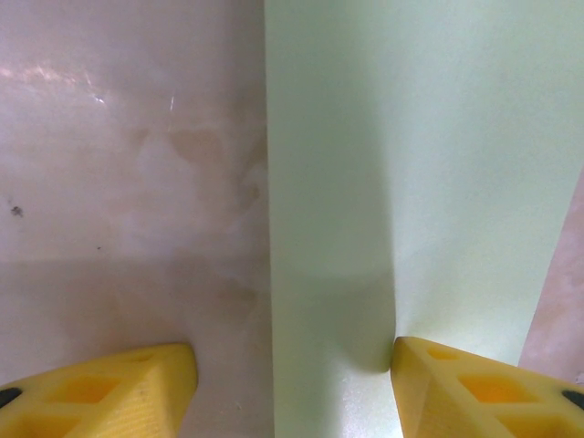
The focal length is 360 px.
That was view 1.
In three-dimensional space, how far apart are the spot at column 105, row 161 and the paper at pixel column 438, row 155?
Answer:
Approximately 71 millimetres.
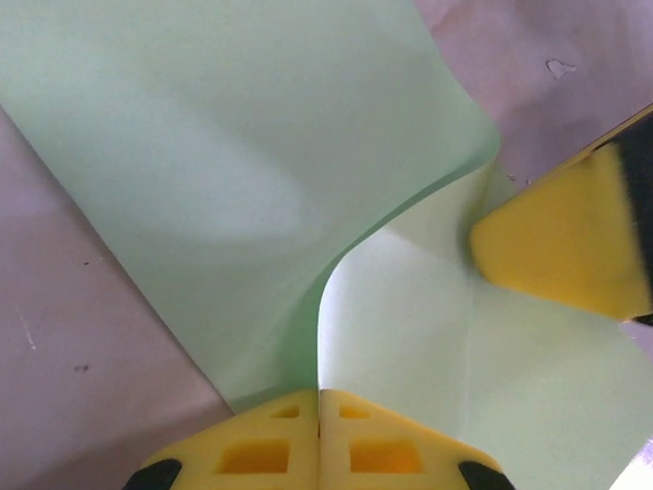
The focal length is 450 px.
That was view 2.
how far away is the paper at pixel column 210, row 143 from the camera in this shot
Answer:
Approximately 89 millimetres.
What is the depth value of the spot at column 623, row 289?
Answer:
Approximately 85 millimetres.
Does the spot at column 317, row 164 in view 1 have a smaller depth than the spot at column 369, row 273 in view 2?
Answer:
Yes.
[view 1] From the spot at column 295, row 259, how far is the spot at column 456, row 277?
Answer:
Approximately 48 millimetres.
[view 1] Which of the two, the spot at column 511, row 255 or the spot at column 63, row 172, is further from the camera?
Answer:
The spot at column 511, row 255.
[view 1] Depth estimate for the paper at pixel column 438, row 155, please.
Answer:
Approximately 83 millimetres.
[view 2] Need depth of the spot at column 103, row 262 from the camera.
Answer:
Approximately 78 millimetres.
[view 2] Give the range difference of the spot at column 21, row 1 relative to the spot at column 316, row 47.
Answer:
Approximately -29 millimetres.
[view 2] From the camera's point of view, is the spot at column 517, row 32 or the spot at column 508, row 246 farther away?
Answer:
The spot at column 517, row 32.
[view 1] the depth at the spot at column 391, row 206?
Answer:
Approximately 84 millimetres.
